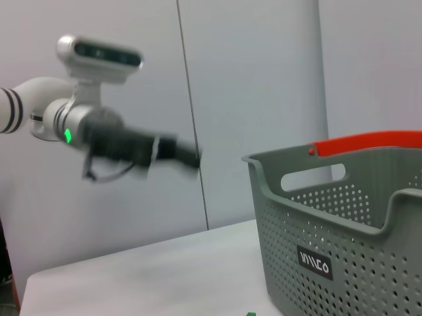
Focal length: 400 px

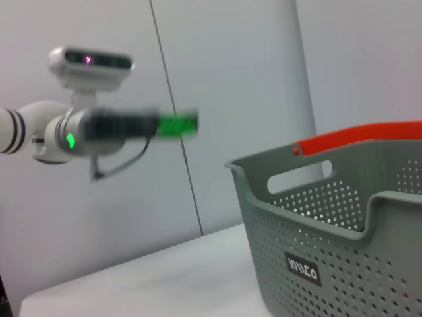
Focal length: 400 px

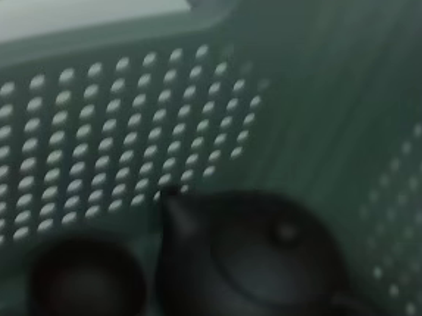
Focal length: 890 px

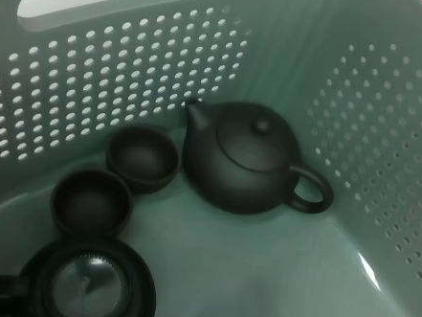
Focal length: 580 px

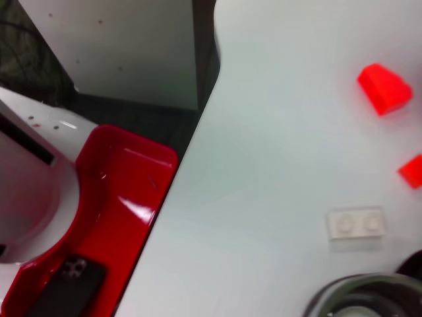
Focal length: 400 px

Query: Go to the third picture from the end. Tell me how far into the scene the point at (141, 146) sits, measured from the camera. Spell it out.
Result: Thirty-five centimetres.
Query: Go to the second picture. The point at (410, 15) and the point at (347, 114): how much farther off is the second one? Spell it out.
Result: Twenty centimetres.
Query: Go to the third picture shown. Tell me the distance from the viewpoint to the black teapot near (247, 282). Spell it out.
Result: Thirty-four centimetres.
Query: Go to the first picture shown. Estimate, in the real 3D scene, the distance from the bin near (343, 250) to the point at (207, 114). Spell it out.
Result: Fifty-seven centimetres.
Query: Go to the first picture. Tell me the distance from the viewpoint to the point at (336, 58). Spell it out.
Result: Eighty-seven centimetres.
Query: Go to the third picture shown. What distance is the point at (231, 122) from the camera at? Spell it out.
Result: Thirty-six centimetres.
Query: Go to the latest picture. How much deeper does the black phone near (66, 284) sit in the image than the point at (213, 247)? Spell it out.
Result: Forty-four centimetres.
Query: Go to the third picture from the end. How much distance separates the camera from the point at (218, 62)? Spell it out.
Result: Thirty-two centimetres.
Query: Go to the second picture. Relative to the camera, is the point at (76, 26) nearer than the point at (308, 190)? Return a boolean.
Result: False
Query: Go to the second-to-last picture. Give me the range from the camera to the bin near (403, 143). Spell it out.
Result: Thirty-four centimetres.
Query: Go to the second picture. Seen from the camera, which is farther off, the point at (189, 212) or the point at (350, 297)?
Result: The point at (189, 212).
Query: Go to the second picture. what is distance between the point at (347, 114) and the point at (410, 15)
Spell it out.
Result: Twenty-four centimetres.
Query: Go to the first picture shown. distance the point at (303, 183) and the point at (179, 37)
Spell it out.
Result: Forty-four centimetres.
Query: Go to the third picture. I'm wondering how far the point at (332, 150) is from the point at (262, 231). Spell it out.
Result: Five centimetres.
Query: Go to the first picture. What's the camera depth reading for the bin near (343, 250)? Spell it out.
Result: Thirty-five centimetres.
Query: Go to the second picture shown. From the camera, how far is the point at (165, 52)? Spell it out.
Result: Eighty-three centimetres.
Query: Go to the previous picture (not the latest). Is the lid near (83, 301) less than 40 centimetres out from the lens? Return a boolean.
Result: True
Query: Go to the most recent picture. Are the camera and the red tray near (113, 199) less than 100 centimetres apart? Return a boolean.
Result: True
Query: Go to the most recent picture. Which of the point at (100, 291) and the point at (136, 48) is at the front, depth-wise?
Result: The point at (100, 291).
